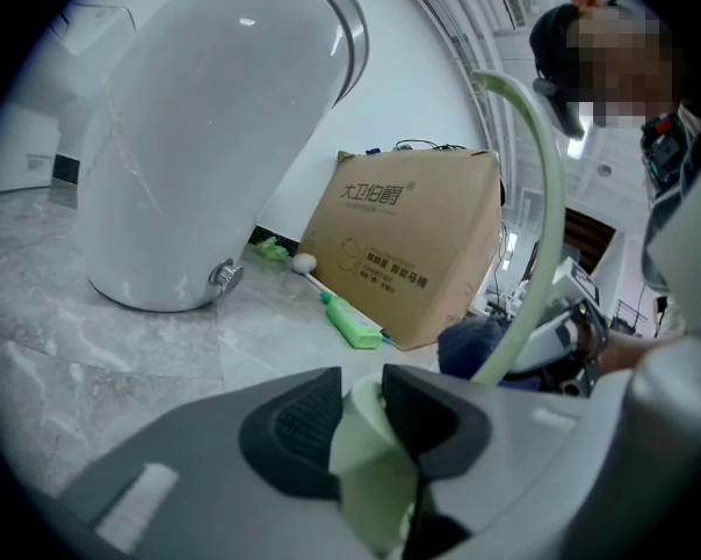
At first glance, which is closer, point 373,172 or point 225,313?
point 225,313

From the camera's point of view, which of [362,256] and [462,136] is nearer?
[362,256]

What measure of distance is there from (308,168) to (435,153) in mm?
656

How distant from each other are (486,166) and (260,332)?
0.69 metres

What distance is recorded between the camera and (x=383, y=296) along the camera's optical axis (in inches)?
20.63

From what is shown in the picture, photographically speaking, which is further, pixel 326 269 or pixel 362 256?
pixel 326 269

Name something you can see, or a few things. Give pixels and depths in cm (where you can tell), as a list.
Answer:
- white toilet [203, 137]
- large cardboard box [409, 246]: 49.8 cm

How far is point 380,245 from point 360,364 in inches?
15.41

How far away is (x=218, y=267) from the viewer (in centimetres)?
22.2

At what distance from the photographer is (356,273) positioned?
619 mm

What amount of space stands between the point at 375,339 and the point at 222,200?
36.8cm

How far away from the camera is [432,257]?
0.45 meters

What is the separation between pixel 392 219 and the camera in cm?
55.5

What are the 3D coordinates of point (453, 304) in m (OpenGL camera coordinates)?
(0.324, -0.078, -0.498)

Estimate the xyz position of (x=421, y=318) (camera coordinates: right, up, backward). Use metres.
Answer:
(0.191, -0.104, -0.441)

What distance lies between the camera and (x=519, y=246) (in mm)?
2995

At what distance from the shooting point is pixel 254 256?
668 millimetres

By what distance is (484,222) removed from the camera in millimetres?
417
